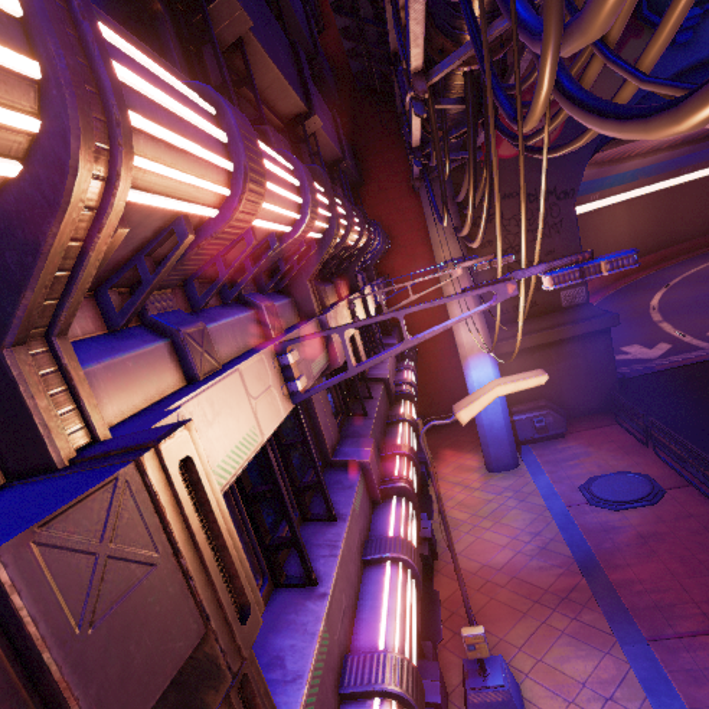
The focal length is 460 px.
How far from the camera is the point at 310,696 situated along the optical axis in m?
3.21

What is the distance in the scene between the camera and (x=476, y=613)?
404 inches

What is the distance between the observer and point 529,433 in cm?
1776

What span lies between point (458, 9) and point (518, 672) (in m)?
11.1

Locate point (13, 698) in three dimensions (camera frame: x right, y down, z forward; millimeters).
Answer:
(-950, 959, 1193)

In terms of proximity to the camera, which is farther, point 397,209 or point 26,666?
point 397,209

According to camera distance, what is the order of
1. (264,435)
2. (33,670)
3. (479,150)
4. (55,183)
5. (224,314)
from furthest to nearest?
1. (479,150)
2. (224,314)
3. (264,435)
4. (55,183)
5. (33,670)

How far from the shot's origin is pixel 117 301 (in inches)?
115

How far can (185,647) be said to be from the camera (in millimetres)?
1600

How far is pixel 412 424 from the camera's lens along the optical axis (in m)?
10.3

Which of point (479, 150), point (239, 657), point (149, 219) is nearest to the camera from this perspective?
point (239, 657)

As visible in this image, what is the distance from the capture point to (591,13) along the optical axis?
9.61 ft

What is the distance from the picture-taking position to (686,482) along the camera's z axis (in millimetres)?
12982

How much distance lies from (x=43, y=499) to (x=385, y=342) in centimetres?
1535

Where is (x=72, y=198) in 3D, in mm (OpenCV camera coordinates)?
(-931, -508, 1562)

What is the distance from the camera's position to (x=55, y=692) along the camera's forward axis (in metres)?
1.20

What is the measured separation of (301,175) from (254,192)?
1718 mm

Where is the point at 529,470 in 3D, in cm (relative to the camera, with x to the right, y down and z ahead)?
(613, 413, 1595)

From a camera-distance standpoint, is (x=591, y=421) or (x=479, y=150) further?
(x=591, y=421)

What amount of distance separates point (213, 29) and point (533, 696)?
38.4 ft

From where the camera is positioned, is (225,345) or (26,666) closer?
(26,666)

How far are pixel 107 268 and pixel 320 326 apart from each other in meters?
3.92

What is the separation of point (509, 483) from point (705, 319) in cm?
2133
